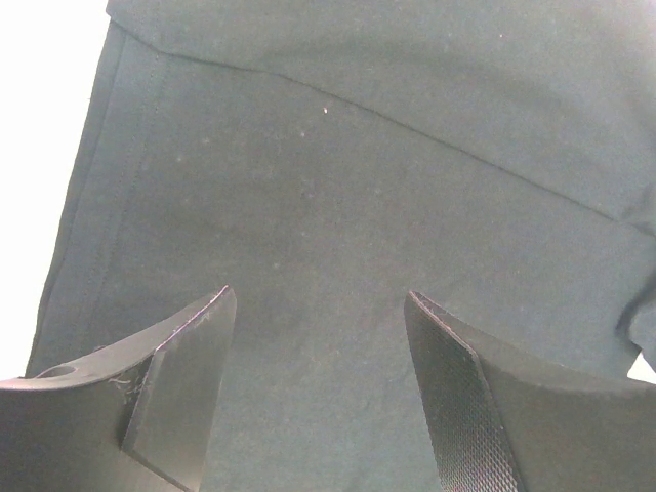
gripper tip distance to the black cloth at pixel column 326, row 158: 8.9 cm
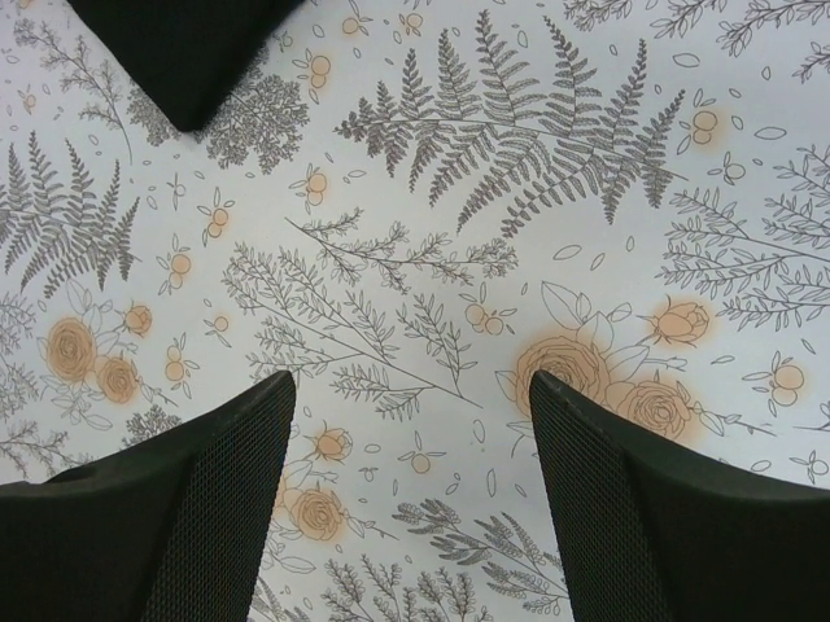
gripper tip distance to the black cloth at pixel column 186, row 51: 24.0 cm
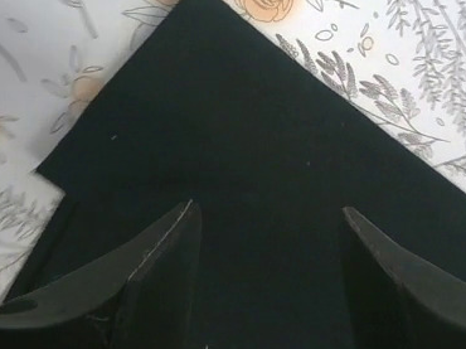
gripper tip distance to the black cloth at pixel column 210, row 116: 8.6 cm
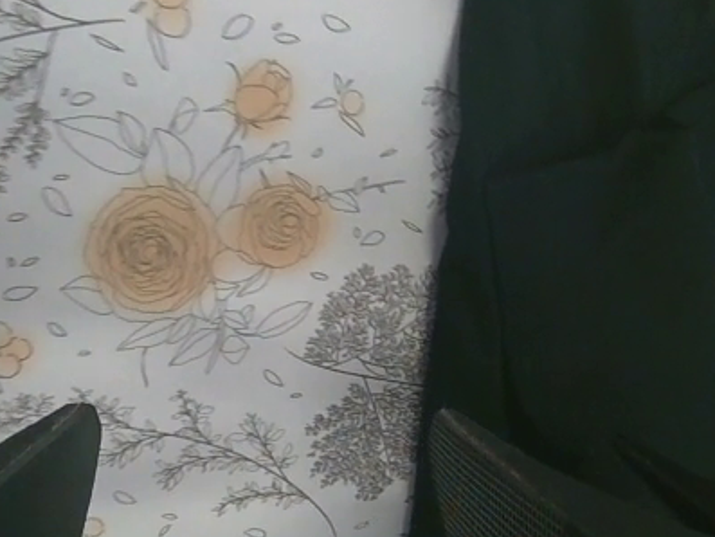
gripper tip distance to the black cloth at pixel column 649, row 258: 20.0 cm
